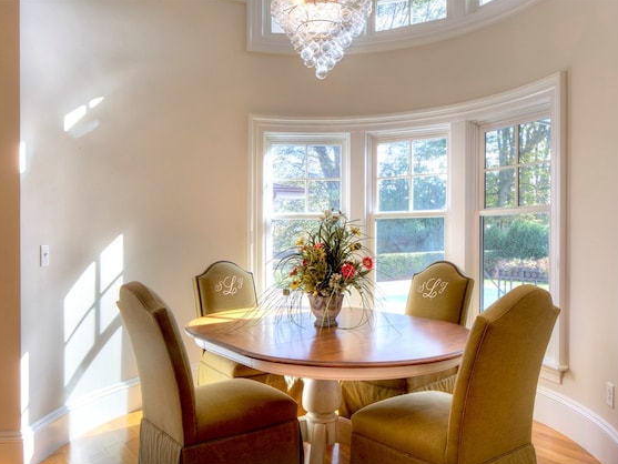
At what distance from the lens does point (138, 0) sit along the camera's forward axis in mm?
3183

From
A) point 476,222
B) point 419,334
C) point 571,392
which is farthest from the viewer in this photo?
point 476,222

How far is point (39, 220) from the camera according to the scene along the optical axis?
2.48m

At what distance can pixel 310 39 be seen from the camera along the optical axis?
2384mm

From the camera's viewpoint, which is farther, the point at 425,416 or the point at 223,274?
the point at 223,274

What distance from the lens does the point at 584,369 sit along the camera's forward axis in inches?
99.7

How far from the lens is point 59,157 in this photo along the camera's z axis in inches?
105

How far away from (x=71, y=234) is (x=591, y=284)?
9.72 ft

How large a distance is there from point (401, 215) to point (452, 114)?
2.78ft

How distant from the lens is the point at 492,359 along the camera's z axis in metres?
1.46

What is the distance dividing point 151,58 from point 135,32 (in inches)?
7.1

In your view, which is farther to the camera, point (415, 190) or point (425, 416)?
point (415, 190)

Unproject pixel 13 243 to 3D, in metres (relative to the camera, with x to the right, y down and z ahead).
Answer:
(-1.44, 0.06, 2.29)

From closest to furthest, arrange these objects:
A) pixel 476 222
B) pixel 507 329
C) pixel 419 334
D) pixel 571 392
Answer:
pixel 507 329
pixel 419 334
pixel 571 392
pixel 476 222

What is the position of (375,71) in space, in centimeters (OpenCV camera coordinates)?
(53, -127, 362)

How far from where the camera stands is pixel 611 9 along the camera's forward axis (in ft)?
7.49

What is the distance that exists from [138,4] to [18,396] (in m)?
2.53

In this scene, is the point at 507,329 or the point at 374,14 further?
the point at 374,14

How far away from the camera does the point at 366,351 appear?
175 cm

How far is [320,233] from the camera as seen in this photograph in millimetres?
2206

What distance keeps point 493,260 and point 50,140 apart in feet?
9.50

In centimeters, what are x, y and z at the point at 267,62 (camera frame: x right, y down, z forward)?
(-32, -134, 367)

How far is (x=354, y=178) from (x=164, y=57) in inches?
64.9
